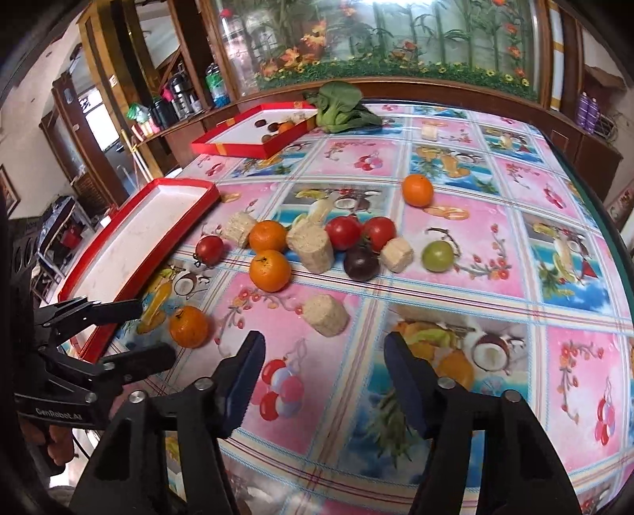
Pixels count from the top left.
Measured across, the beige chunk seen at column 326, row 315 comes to 35 millimeters.
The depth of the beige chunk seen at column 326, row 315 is 159 millimeters.
